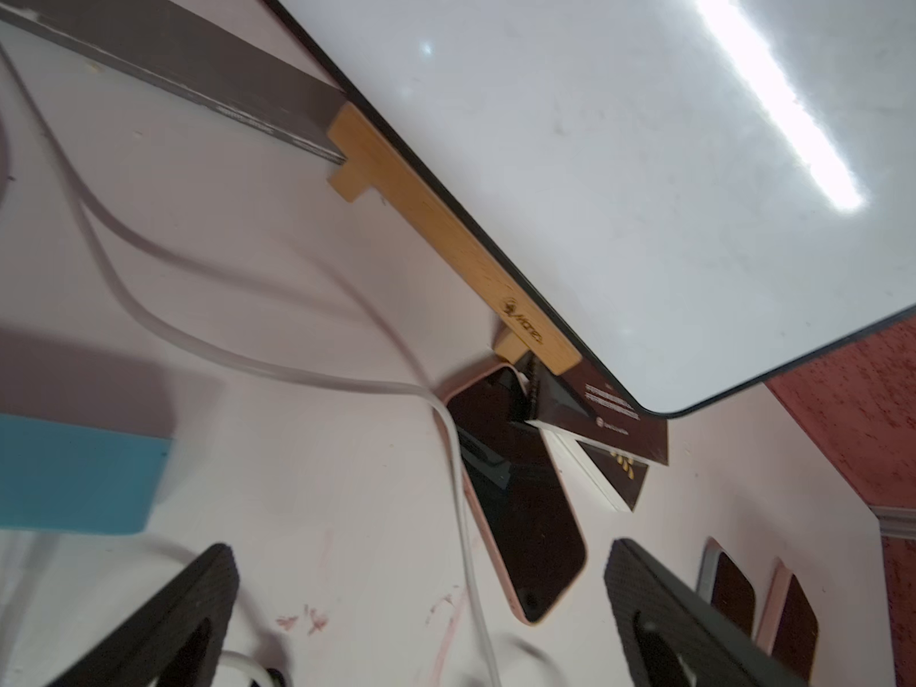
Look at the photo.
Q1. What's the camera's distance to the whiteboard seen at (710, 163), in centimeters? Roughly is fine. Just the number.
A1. 19

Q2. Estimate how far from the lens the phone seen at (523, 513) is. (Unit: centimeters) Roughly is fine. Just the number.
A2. 26

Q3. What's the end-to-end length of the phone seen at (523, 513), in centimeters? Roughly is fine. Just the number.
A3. 15

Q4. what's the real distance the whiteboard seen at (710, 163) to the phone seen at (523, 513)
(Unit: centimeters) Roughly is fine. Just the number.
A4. 21

